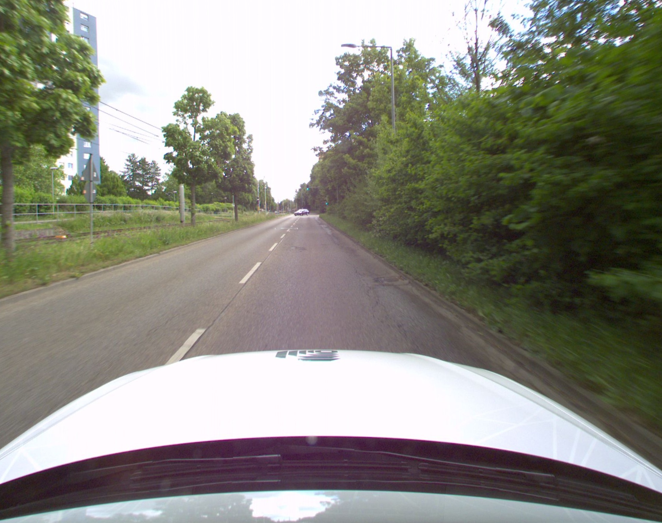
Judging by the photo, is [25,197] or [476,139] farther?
[25,197]

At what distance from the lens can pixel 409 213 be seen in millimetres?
9732

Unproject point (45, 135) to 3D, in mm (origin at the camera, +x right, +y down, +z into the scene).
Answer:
(-5981, -2562, 7167)

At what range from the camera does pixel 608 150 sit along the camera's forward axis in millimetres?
3344

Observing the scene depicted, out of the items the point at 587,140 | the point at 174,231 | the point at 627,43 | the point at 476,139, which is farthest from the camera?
the point at 174,231

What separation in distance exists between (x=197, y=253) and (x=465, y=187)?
10.4 m

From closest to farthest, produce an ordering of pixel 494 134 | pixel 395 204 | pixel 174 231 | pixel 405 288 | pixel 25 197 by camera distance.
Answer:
1. pixel 494 134
2. pixel 405 288
3. pixel 395 204
4. pixel 174 231
5. pixel 25 197

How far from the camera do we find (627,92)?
268 cm

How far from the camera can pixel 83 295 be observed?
21.9ft

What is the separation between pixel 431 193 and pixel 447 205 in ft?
1.49

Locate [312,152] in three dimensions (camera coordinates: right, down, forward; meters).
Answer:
(-1.54, -8.61, 29.46)

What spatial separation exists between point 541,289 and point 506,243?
2.07 ft

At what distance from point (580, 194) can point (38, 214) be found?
33.7 meters

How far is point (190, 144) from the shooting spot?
1907 centimetres

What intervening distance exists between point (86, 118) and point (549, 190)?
9303 millimetres

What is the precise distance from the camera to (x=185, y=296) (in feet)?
22.3

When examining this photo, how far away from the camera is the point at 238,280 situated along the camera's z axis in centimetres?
828

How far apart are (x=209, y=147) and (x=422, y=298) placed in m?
16.9

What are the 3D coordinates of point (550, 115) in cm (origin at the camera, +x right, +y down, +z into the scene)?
(183, -123, 321)

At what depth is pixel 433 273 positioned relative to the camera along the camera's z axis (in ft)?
23.7

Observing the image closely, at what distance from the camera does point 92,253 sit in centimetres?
947

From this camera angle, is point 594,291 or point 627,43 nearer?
point 627,43
